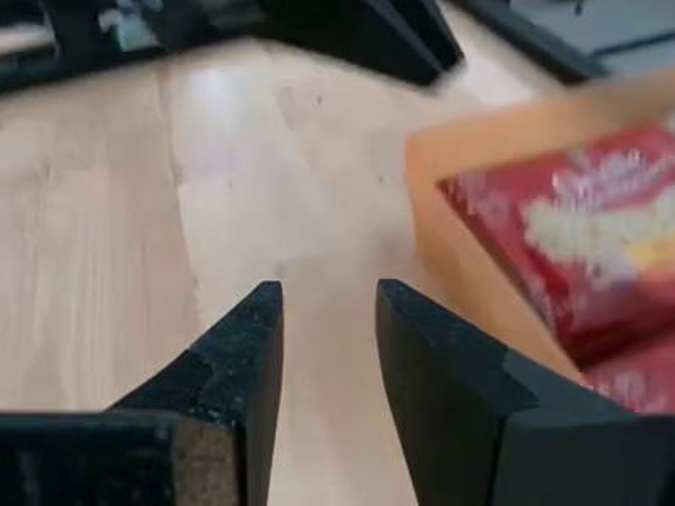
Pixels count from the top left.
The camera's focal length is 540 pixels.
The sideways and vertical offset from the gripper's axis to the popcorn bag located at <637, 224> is 15.2cm to the right and 3.6cm down.
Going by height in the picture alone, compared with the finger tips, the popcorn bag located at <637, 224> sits higher.
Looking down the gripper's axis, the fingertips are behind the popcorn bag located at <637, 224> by 12.7cm.
